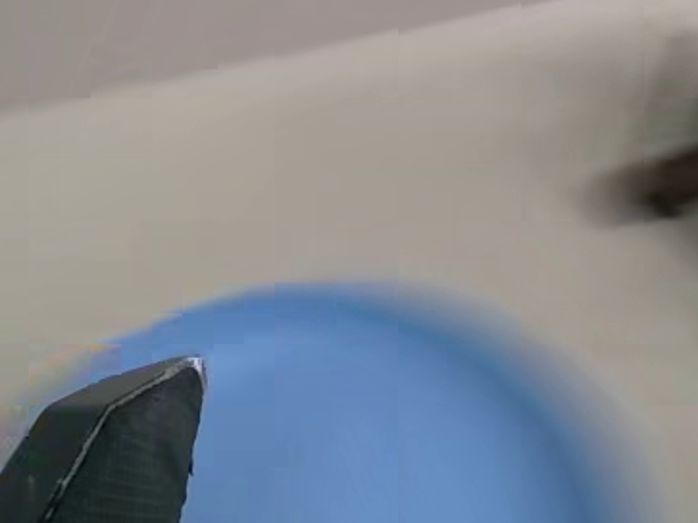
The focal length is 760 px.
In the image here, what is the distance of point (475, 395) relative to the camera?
0.266 metres

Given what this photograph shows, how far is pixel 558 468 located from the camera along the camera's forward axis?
24.3cm

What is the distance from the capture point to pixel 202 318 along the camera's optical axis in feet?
0.933

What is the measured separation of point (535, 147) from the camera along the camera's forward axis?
0.393m

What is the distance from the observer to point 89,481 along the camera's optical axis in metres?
0.069

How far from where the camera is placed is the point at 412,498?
241 mm

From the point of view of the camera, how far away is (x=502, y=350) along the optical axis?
10.97 inches

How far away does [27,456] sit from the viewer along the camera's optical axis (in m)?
0.070

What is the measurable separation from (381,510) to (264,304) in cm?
9.2

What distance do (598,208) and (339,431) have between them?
0.181m

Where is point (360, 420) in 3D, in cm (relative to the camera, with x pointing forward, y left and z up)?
(26.0, -0.4, -5.5)

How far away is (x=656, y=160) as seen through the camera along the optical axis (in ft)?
1.209

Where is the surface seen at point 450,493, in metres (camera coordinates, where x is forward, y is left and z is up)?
(0.241, -0.033, -0.076)

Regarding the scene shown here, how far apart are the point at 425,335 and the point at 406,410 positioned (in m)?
0.034

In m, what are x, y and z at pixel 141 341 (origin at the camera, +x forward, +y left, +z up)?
(0.276, 0.074, -0.029)
